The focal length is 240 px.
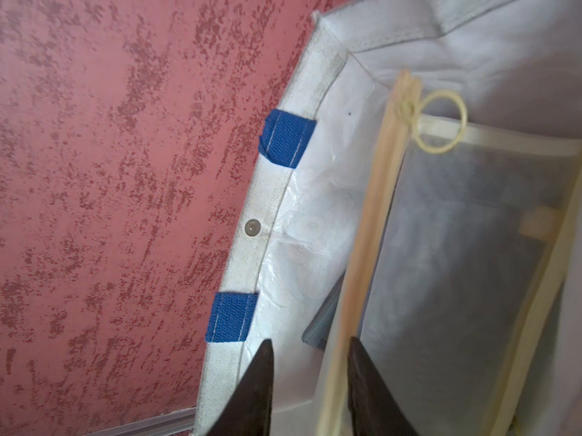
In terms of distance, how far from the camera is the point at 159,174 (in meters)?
0.248

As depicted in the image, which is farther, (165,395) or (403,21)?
(165,395)

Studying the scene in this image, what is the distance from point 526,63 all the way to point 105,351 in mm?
563

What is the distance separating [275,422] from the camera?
0.214 metres

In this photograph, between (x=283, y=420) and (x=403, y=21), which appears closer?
(x=403, y=21)

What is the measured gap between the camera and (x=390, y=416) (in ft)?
0.203

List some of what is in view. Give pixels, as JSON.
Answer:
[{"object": "beige mesh pencil pouch", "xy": [453, 264]}]

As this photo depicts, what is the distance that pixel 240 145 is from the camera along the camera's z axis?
25.7 centimetres

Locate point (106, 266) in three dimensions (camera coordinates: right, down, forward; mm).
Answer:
(-211, 52, 297)

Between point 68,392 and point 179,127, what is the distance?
19.29 inches

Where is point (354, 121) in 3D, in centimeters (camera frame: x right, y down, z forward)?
(5.2, -7.4, 19.5)

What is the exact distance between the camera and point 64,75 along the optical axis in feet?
0.590

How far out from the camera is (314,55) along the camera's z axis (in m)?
0.163

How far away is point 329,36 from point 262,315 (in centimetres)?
20.4

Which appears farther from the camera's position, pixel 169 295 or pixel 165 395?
pixel 165 395

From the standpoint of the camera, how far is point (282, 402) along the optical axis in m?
0.228

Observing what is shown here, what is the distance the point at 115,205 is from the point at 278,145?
0.593ft

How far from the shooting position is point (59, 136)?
201 mm
